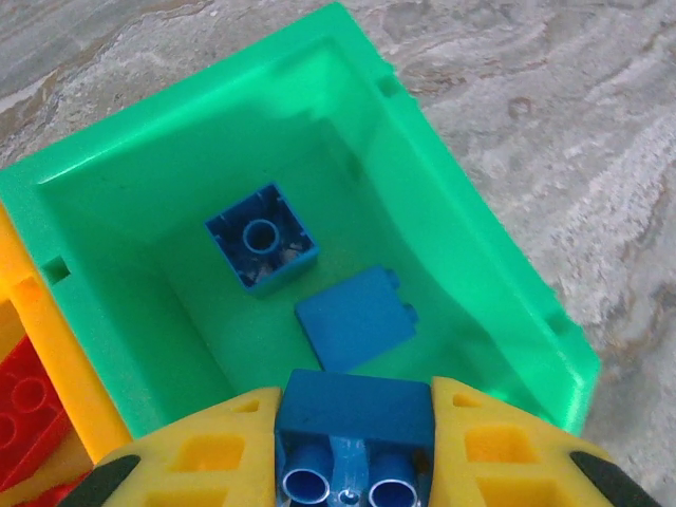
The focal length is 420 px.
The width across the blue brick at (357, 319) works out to 4 cm.
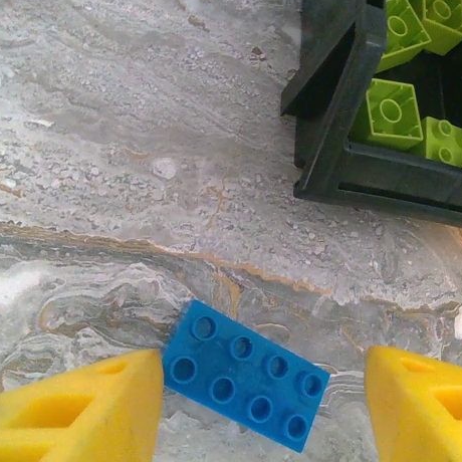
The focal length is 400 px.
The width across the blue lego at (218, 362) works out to 3 cm.
